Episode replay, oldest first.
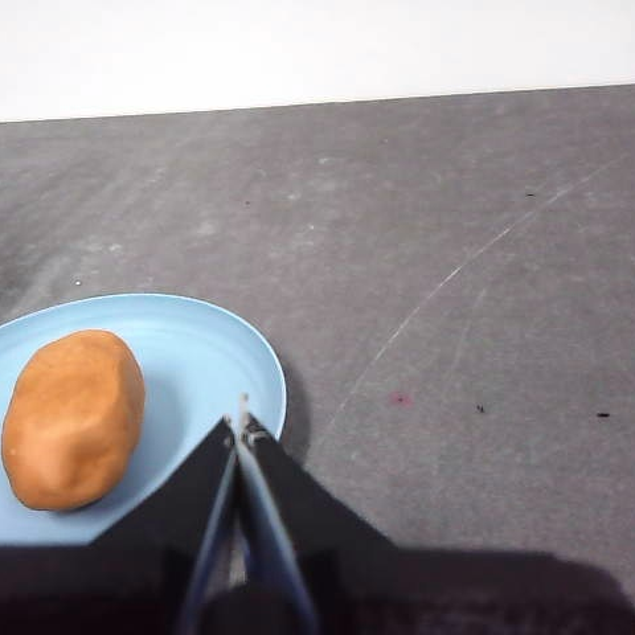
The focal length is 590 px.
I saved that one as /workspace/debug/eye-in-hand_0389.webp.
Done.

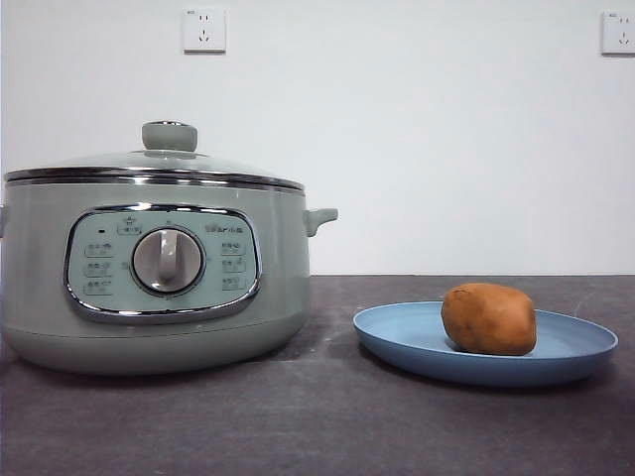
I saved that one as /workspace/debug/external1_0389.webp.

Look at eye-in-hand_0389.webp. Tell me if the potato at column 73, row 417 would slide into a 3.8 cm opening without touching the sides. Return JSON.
{"value": false}

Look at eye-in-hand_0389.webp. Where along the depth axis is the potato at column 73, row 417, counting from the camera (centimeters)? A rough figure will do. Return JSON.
{"value_cm": 23}

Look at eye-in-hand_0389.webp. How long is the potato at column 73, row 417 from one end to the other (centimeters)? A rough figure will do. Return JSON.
{"value_cm": 8}

